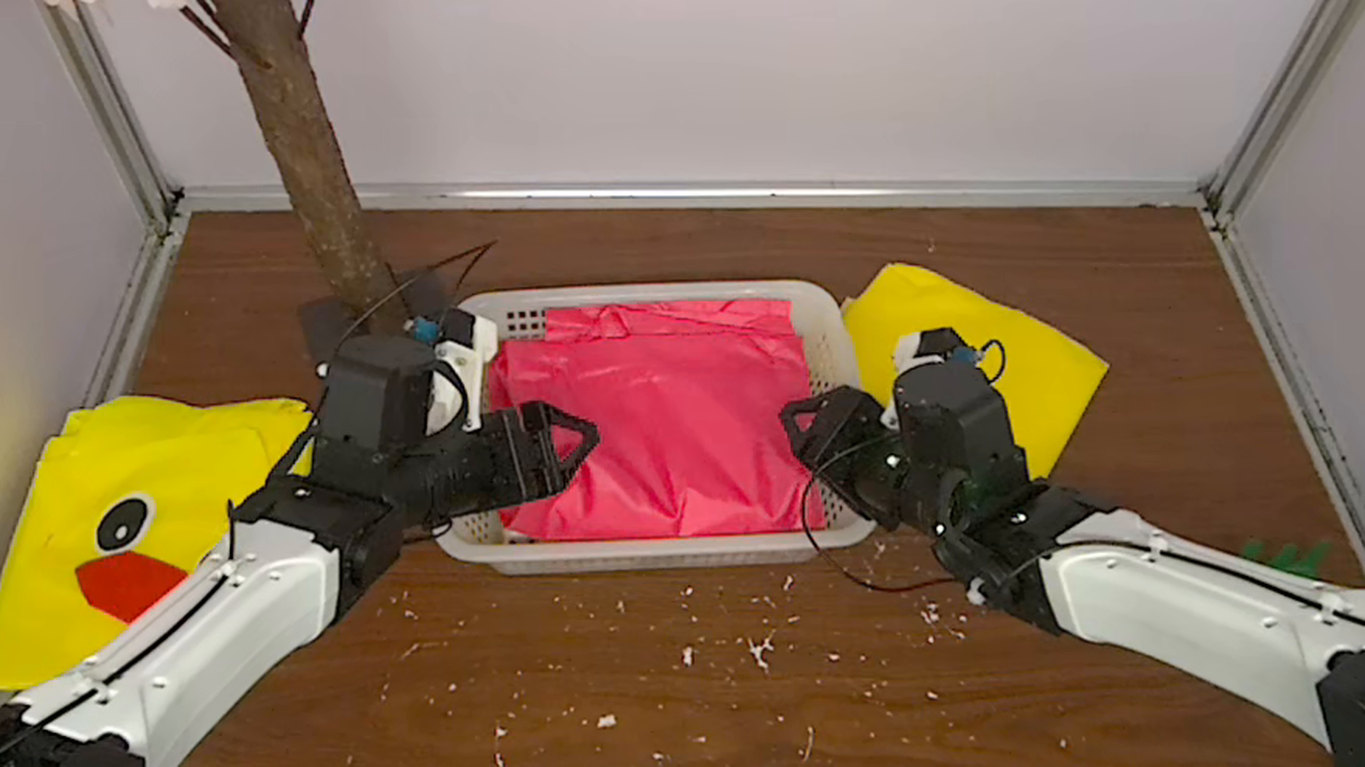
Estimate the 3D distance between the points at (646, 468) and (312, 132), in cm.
37.1
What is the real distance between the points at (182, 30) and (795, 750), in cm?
70.9
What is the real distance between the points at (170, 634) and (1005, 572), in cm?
45.4
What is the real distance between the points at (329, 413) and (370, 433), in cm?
2.8
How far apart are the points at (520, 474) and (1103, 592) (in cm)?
36.4
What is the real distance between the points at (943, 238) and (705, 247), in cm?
25.5
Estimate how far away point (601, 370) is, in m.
0.970
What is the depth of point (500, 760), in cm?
85.6
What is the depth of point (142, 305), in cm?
120.2
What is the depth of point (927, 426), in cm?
69.6
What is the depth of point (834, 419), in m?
0.816
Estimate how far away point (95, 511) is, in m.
0.972
